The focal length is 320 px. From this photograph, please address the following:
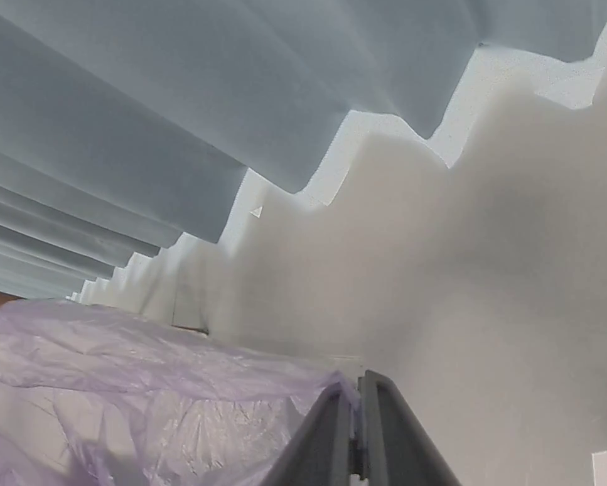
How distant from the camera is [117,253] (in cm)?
77.6

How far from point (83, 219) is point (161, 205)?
0.700 ft

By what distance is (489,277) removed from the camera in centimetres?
25.4

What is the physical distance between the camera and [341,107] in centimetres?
40.3

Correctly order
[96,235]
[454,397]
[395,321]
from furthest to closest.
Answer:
[96,235] > [395,321] > [454,397]

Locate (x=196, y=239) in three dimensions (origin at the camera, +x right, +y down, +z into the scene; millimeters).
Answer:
(-211, -5, 638)

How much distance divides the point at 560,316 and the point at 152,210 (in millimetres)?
505

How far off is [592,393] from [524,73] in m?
0.312

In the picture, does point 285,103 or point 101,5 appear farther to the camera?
point 285,103

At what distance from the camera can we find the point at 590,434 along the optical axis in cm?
16.2

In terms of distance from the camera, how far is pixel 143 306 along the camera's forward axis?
2.464ft

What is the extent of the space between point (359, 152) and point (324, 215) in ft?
0.305

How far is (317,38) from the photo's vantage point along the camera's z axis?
10.71 inches

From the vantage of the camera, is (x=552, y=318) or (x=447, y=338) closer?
(x=552, y=318)

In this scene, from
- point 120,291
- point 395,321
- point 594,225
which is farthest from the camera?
point 120,291

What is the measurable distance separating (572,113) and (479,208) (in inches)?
5.18

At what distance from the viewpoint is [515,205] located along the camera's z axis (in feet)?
0.819

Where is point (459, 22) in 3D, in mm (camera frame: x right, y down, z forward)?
(144, -214, 248)

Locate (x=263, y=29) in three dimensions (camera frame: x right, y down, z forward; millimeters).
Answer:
(-49, -220, 299)

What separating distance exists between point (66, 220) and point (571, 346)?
0.767 m

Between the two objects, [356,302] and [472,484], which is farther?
[356,302]

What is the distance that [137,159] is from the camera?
427 millimetres

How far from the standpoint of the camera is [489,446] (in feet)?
0.709
